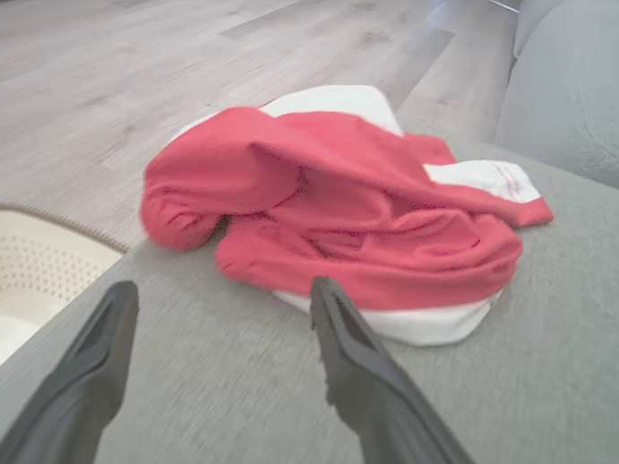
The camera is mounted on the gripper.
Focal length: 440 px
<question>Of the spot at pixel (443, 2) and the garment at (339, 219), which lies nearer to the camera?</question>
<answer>garment at (339, 219)</answer>
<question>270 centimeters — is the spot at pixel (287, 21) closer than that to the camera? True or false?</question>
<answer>True</answer>
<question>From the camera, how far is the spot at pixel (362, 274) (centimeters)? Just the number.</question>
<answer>19.4</answer>
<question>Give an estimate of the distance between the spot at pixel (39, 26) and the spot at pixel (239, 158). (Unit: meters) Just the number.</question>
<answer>1.648</answer>
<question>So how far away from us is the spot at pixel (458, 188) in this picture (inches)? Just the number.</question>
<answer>10.2</answer>
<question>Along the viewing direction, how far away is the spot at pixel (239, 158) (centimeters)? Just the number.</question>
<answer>19.5</answer>
